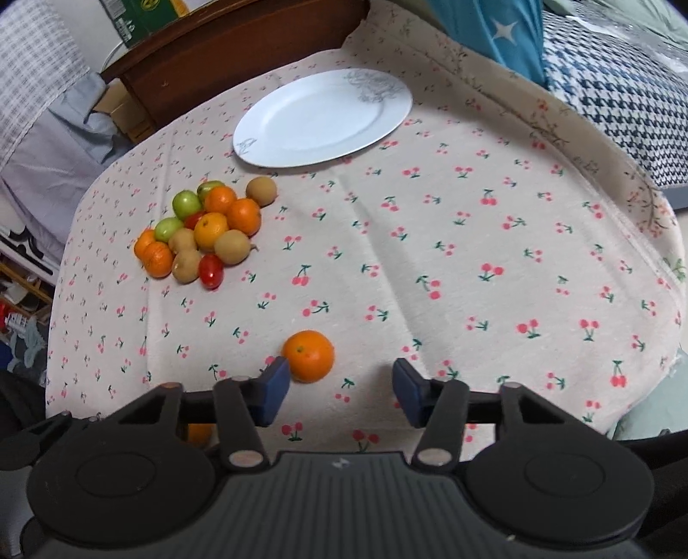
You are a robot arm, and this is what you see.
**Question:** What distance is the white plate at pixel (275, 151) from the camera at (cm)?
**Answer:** about 30.1 centimetres

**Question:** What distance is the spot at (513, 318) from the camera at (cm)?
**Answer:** about 17.1 centimetres

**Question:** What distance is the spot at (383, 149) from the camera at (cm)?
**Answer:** about 27.1 centimetres

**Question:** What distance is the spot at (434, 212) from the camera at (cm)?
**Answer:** about 22.5 centimetres

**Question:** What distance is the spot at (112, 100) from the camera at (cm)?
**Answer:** about 54.0 centimetres

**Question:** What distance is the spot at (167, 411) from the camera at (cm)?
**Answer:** about 7.1 centimetres

